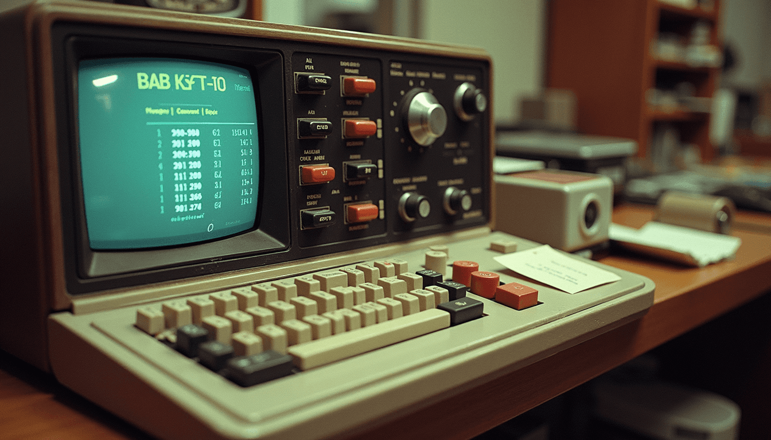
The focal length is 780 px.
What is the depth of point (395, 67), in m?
0.767
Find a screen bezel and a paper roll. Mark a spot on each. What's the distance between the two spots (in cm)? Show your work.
Screen bezel: at (187, 254), depth ≈ 63.7 cm
Paper roll: at (696, 211), depth ≈ 104.8 cm
Offset across the image ≈ 58.1 cm
Depth offset = 104.8 − 63.7 = 41.1 cm
Distance = √(offset across the image² + depth offset²) = √(58.1² + 41.1²) = 71.2 cm
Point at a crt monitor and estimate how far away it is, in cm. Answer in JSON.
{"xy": [166, 157], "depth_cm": 62.1}
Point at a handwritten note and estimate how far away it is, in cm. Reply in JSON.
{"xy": [557, 269], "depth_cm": 72.2}
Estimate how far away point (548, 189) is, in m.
0.891
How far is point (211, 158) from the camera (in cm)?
65.1
